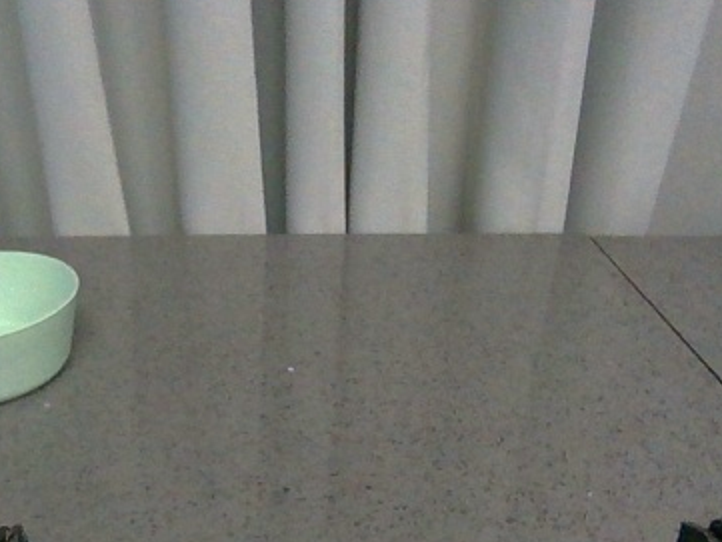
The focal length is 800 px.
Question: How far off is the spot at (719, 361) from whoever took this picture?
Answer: Around 471 millimetres

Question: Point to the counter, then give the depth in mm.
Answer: (427, 475), 354 millimetres

